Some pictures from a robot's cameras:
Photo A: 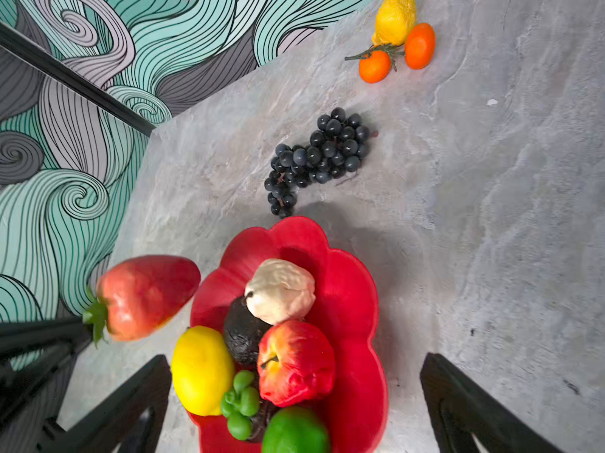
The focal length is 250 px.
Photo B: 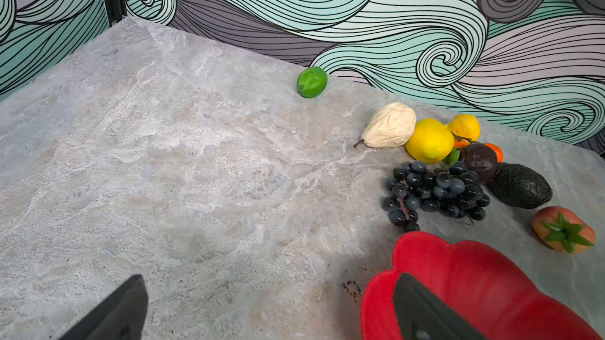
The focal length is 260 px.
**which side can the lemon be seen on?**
right

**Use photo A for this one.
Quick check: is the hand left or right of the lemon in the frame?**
right

